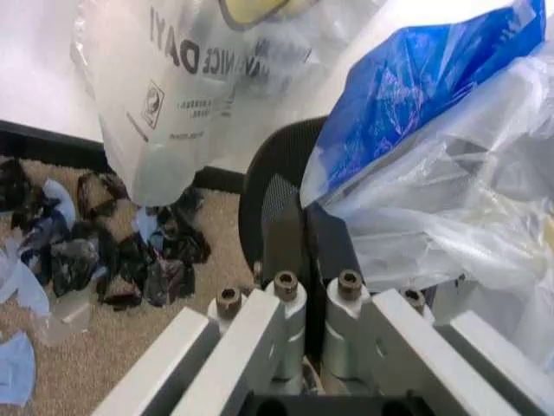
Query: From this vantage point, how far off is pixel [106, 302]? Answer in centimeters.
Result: About 39.7 cm from the camera.
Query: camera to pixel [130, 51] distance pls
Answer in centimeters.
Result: The depth is 20.1 cm.
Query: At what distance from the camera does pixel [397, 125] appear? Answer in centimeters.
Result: It's about 12.3 cm away.
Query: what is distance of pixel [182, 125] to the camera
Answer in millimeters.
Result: It's roughly 210 mm from the lens.
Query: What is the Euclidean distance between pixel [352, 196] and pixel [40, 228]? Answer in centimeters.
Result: Close to 42.2 cm.
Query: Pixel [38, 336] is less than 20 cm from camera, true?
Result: No.
